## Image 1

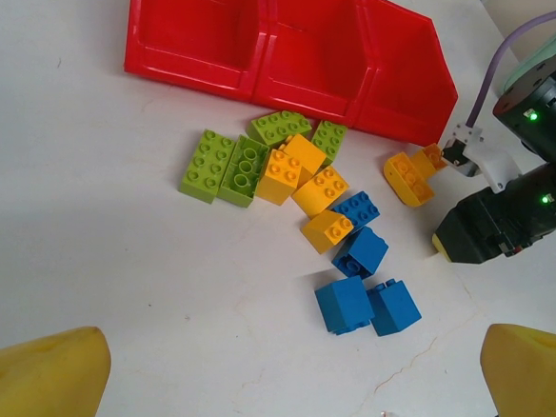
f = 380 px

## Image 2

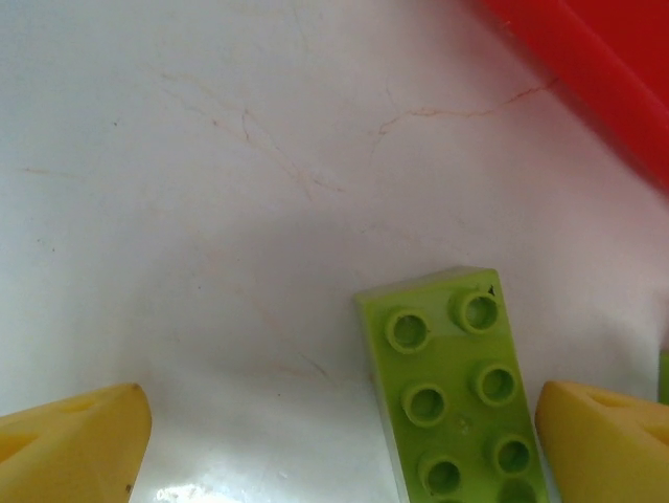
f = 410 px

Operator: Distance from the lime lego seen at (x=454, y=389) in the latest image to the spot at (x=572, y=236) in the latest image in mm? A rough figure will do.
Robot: 59 mm
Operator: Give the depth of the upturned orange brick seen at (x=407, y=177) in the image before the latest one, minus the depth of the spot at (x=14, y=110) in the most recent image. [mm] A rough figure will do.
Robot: 315 mm
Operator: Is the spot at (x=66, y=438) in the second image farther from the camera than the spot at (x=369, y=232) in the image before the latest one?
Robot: No
